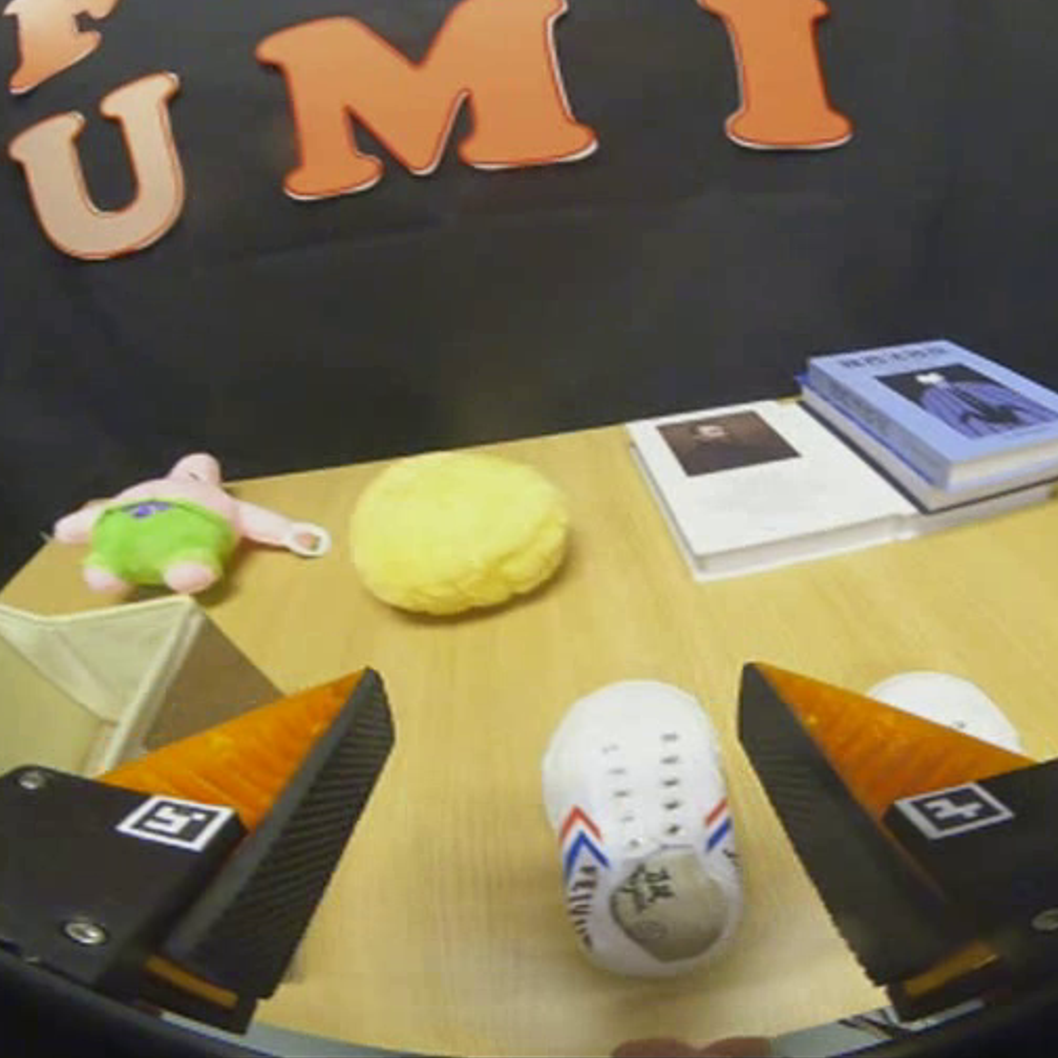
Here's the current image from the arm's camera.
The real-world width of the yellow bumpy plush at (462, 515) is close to 6.0 in.
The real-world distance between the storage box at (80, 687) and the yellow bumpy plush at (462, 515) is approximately 12.1 in.
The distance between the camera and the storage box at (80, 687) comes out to 13.7 in.
